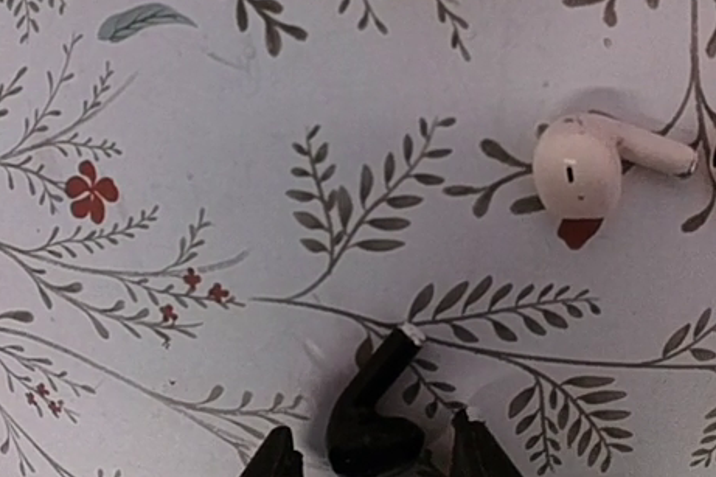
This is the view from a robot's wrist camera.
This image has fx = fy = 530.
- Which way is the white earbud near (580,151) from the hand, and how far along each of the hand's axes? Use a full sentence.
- Relative to the gripper's fingertips, the white earbud near (580,151) is positioned 3.2 cm to the right, 5.7 cm up and 1.0 cm forward.
